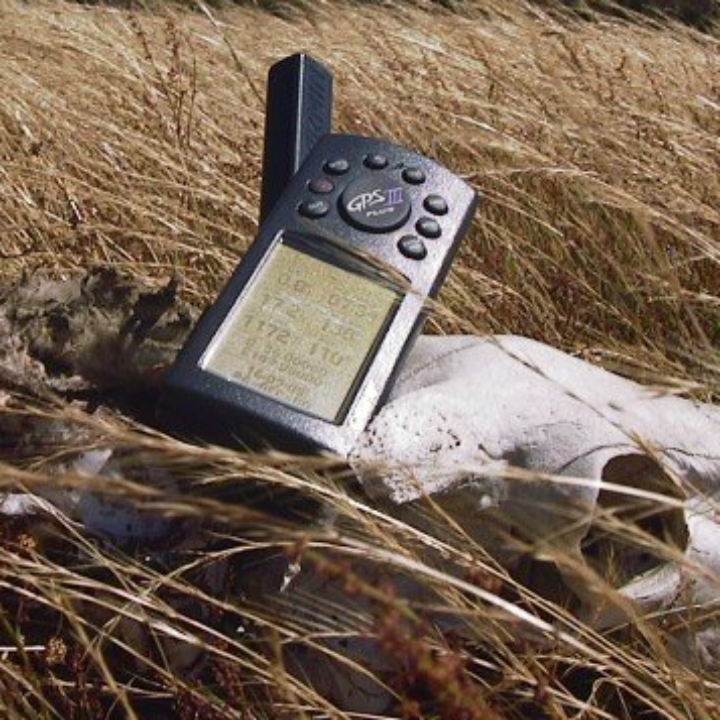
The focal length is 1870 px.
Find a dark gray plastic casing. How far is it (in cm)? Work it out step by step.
Position in the image: (341, 251)
Endpoints: (216, 440), (430, 162)
Size in the image = √((430 − 216)² + (440 − 162)²) = 351 px
Physical size ≈ 11.4 cm
Distance = focal length × physical size ÷ size in the image = 1870 × 11.4 ÷ 351 = 60.7 cm
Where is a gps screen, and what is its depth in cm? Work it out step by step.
Position in the image: (303, 331)
Endpoints: (204, 370), (394, 291)
Size in the image = √((394 − 204)² + (370 − 291)²) = 206 px
Physical size ≈ 6.8 cm
Distance = focal length × physical size ÷ size in the image = 1870 × 6.8 ÷ 206 = 61.7 cm
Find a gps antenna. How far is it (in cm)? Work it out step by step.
Position in the image: (293, 122)
Endpoints: (263, 220), (309, 57)
Size in the image = √((309 − 263)² + (220 − 57)²) = 169 px
Physical size ≈ 6.5 cm
Distance = focal length × physical size ÷ size in the image = 1870 × 6.5 ÷ 169 = 71.9 cm
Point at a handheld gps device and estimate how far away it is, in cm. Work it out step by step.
Position in the image: (317, 281)
Endpoints: (249, 446), (378, 140)
Size in the image = √((378 − 249)² + (446 − 140)²) = 332 px
Physical size ≈ 11.3 cm
Distance = focal length × physical size ÷ size in the image = 1870 × 11.3 ÷ 332 = 63.6 cm
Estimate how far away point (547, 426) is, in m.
0.618
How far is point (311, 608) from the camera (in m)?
0.591
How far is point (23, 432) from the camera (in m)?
0.619
